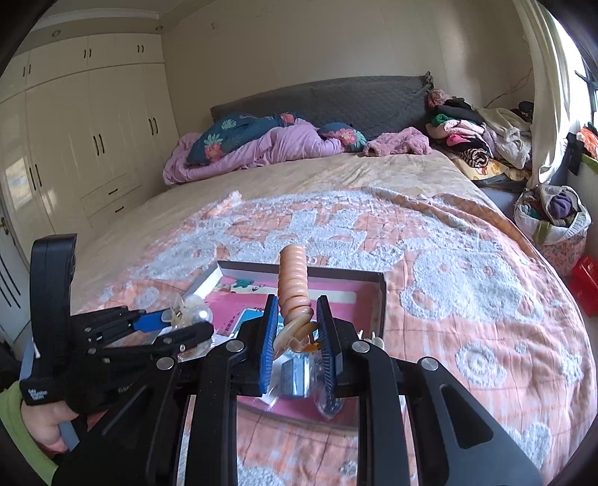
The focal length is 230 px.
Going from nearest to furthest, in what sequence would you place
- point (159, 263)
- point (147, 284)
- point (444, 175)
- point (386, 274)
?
1. point (386, 274)
2. point (147, 284)
3. point (159, 263)
4. point (444, 175)

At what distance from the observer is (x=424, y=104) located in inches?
55.16

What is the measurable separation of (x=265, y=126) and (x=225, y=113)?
3.072ft

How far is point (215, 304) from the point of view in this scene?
36.5 centimetres

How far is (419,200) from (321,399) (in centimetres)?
60.3

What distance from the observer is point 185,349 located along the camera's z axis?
0.150 m

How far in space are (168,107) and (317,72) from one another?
6.332 ft

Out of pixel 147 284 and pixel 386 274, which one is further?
pixel 147 284

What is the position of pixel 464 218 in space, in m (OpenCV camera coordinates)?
(0.425, -0.068, 0.468)

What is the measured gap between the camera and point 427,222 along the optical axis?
19.40 inches

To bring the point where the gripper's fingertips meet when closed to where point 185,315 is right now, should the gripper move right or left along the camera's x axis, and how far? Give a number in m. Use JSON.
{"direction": "left", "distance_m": 0.098}

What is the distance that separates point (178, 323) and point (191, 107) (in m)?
2.934

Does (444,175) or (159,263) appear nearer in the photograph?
(159,263)

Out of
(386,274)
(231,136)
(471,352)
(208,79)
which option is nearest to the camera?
(471,352)

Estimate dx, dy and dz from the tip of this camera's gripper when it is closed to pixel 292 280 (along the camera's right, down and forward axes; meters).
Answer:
(-0.004, -0.016, 0.005)

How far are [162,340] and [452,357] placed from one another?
0.298m

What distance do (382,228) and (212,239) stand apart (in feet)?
1.407

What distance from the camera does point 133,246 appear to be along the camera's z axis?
684 millimetres

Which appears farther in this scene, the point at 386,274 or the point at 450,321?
the point at 386,274

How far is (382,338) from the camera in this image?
22.4cm

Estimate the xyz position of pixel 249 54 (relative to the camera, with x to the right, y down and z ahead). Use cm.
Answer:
(-50.3, -199.8, 173.7)

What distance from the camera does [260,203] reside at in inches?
30.37

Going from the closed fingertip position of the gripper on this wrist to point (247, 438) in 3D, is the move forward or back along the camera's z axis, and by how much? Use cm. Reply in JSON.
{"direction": "forward", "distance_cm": 4.5}

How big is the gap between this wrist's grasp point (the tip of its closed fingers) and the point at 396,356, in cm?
18.1

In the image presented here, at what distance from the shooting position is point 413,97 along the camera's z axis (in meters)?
1.408

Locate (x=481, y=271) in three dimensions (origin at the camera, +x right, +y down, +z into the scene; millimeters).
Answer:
(328, 46, 308)

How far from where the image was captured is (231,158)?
1.434 metres
